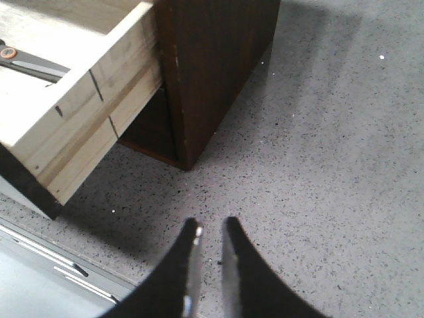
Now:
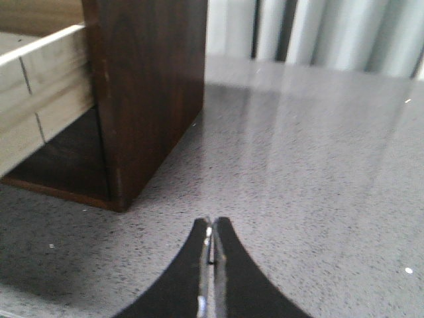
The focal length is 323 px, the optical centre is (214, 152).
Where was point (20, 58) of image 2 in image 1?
[90, 71]
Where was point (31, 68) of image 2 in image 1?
[101, 76]
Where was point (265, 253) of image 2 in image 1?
[324, 234]
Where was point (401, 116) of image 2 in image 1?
out of view
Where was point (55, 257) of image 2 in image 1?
[130, 212]
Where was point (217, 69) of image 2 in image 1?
out of view
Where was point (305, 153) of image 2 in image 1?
[387, 111]
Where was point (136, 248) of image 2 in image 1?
[201, 211]
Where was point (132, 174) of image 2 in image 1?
[197, 139]
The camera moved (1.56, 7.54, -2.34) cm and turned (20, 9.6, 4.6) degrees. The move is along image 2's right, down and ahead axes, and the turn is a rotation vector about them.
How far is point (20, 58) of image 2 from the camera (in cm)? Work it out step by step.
Match in image 1: (90, 71)
Lens distortion: small
Without the rotation = (90, 71) rotated by (-20, -9.6, -4.6) degrees = (24, 197)
Parallax in y = 197 - 58 = 139 px
Pixels from centre = 197 - 152 = 45 px
Depth = (focal length * move down - pixels from centre * move ahead) / parallax = (323 * 7.54 - 45 * (-2.34)) / 139 = (2435.42 - (-105.3)) / 139 = 2540.72 / 139 = 18.3 cm
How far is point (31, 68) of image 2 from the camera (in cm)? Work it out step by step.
Match in image 1: (101, 76)
Lens distortion: small
Without the rotation = (101, 76) rotated by (-20, -9.6, -4.6) degrees = (36, 201)
Parallax in y = 201 - 68 = 133 px
Pixels from centre = 201 - 152 = 49 px
Depth = (focal length * move down - pixels from centre * move ahead) / parallax = (323 * 7.54 - 49 * (-2.34)) / 133 = (2435.42 - (-114.66)) / 133 = 2550.08 / 133 = 19.2 cm
